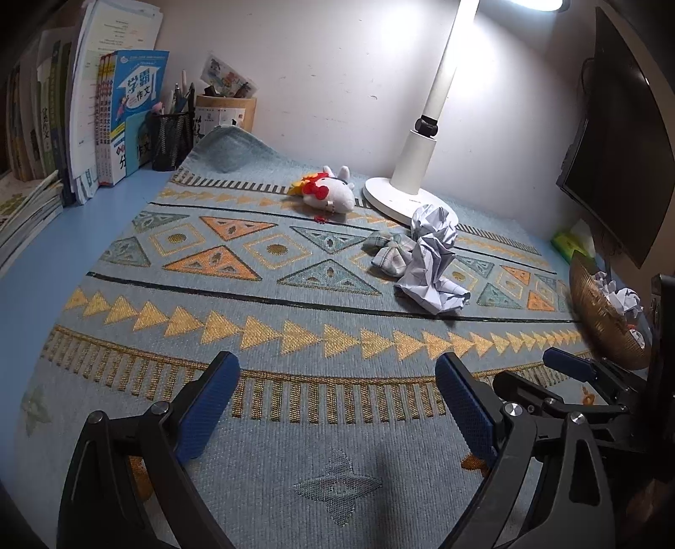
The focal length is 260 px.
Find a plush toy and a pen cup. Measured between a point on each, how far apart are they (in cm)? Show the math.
Plush toy: at (324, 191), depth ≈ 27.7 cm
Pen cup: at (169, 130), depth ≈ 28.9 cm
Offset in the image plane ≈ 27.6 cm
Depth offset = 28.9 - 27.7 = 1.2 cm
Distance = sqrt(offset in the image plane^2 + depth offset^2) = sqrt(27.6^2 + 1.2^2) = 27.6 cm
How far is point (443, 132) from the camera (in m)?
0.388
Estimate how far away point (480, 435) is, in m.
0.064
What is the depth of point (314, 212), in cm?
30.1
